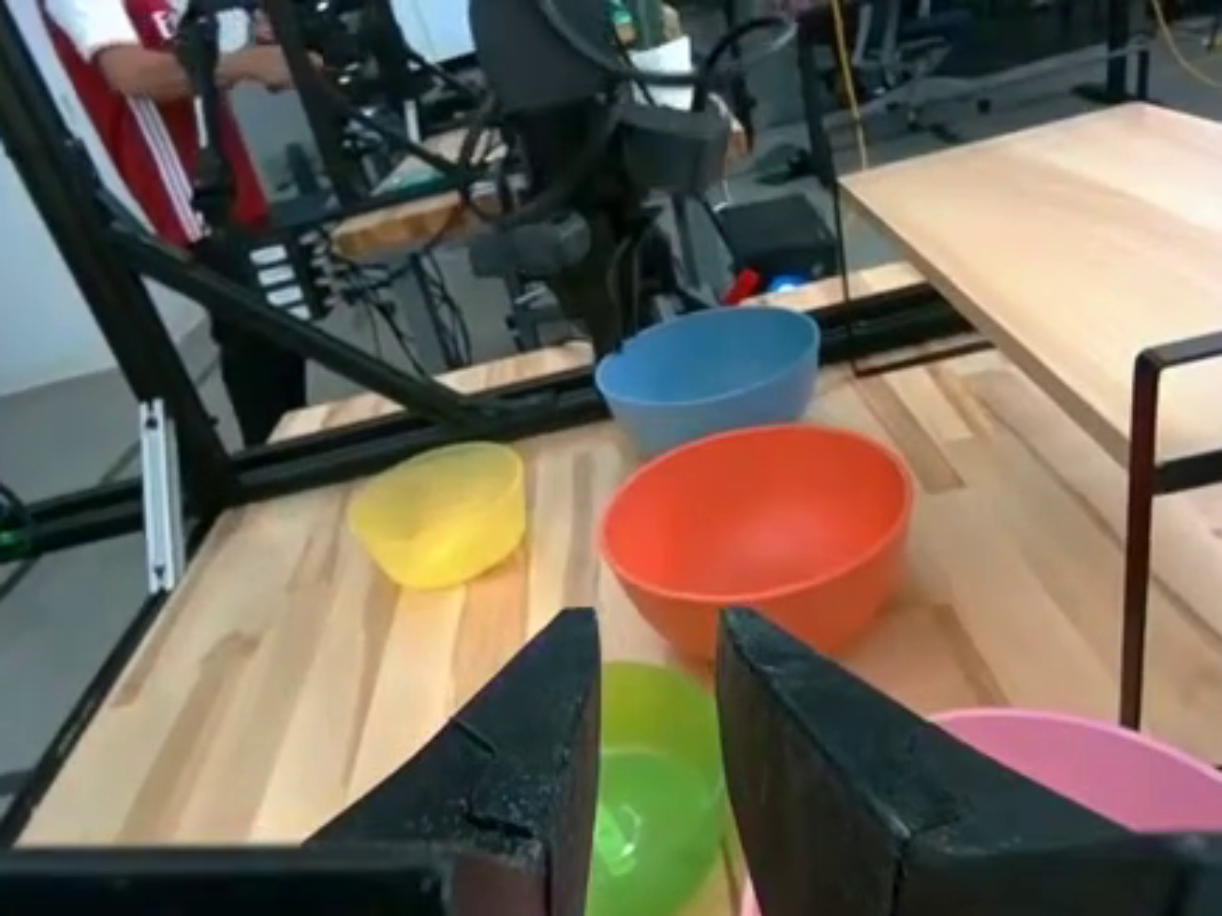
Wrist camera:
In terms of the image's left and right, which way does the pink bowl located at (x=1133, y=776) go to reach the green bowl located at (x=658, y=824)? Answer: Left.
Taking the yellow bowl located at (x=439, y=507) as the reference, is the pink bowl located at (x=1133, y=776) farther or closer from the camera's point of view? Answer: Closer.
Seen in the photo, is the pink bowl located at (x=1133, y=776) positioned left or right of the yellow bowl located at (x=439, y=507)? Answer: Right.
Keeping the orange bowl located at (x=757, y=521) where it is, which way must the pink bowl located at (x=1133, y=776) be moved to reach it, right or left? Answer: Left.
